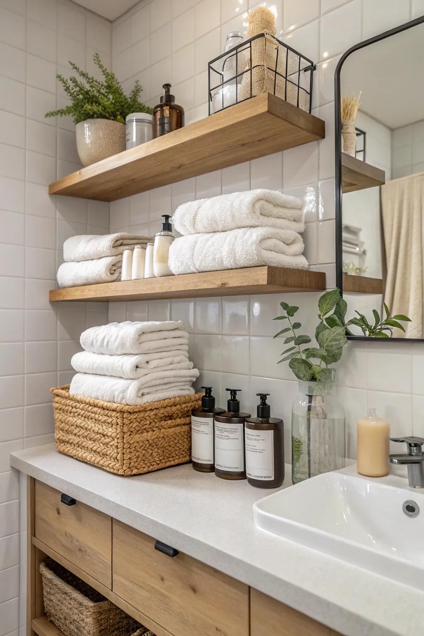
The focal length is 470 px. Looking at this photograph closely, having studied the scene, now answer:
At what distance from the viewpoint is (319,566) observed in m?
0.75

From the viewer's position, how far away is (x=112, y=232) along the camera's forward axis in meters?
1.94

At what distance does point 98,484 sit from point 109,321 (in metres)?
0.84

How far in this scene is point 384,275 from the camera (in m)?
1.09

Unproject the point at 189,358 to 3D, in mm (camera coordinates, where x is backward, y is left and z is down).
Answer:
(-1576, 74, 135)

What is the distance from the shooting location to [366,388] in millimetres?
1134

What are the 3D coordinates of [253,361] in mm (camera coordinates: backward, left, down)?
(-1383, -120, 127)

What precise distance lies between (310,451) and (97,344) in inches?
27.2

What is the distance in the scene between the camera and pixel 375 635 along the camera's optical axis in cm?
61

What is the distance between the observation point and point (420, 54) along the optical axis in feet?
3.42

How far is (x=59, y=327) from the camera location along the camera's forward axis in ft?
5.81

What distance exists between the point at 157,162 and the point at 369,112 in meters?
0.62

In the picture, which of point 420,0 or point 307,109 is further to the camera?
point 307,109

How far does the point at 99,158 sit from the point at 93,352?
68cm

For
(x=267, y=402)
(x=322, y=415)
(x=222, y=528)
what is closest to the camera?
(x=222, y=528)

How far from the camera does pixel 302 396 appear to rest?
112cm

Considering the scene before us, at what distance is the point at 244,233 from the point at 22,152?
103 cm

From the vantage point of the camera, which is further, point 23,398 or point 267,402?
point 23,398

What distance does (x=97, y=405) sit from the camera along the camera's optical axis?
133 cm

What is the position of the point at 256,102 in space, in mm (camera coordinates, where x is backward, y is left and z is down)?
(-1058, -98, -481)

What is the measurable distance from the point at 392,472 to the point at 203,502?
0.43 metres

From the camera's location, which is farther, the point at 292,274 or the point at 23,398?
the point at 23,398

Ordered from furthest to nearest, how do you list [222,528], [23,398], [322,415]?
[23,398], [322,415], [222,528]
